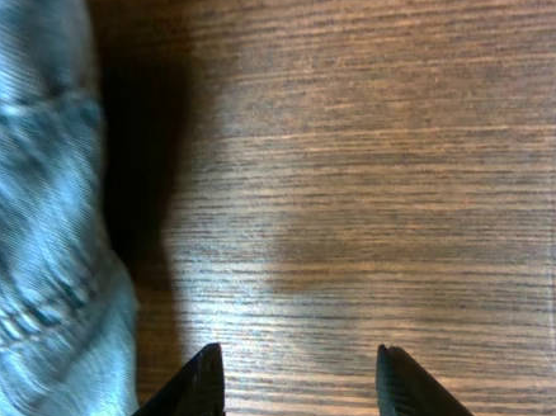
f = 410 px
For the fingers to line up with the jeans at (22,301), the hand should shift 7 centimetres left.
